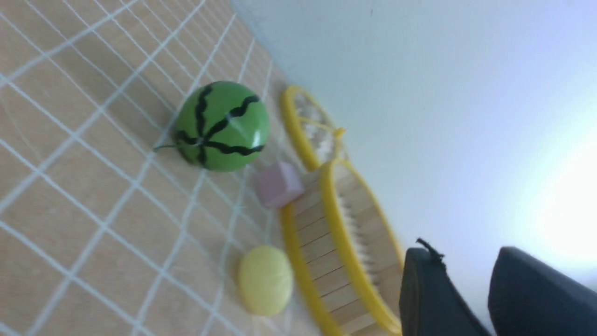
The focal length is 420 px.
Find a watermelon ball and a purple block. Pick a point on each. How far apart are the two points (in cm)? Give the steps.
Watermelon ball: pixel (222, 122), depth: about 31.8 cm
Purple block: pixel (281, 188), depth: about 43.2 cm
Gap in the image plane: about 6.6 cm
Depth gap = 43.2 - 31.8 = 11.4 cm
Distance = sqrt(gap in the image plane^2 + depth gap^2) = sqrt(6.6^2 + 11.4^2) = 13.2 cm
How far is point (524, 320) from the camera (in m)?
0.098
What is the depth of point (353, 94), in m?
0.769
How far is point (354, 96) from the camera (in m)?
0.771
